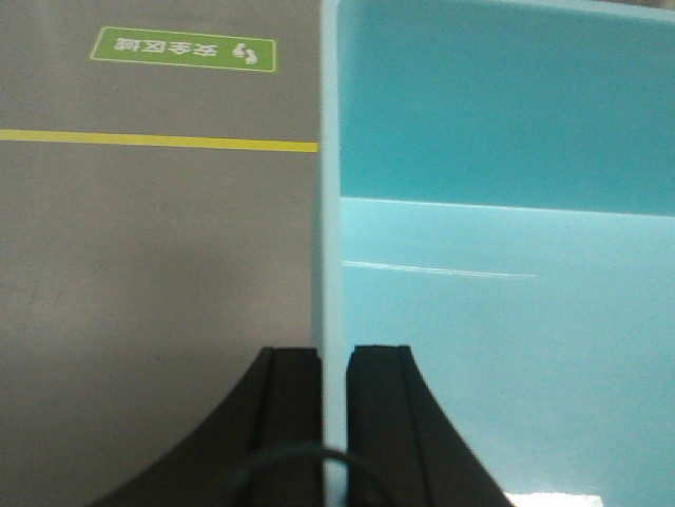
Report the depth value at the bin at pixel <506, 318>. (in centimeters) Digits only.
25.9

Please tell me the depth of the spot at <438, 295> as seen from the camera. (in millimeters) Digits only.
261

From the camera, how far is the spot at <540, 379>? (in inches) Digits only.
9.1

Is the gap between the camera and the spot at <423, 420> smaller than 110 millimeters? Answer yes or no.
Yes

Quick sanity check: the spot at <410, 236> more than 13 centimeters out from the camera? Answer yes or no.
Yes

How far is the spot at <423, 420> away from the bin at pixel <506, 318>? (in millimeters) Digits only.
190

